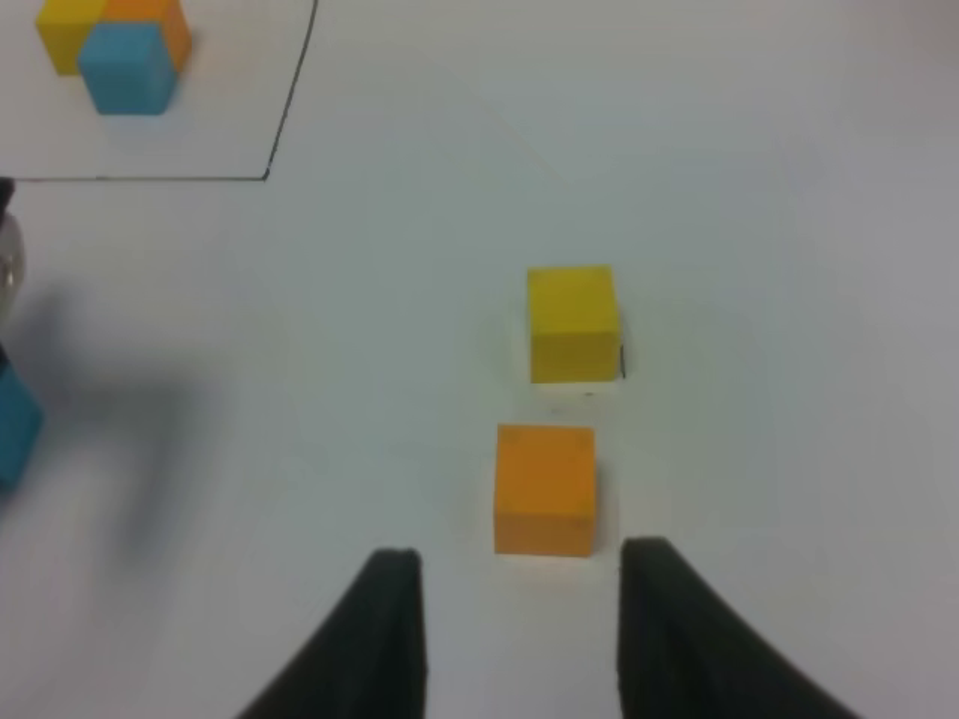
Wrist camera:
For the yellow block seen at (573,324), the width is 4.1 centimetres.
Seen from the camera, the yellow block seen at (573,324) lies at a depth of 40.8 centimetres.
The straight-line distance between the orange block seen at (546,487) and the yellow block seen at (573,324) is 8.4 centimetres.
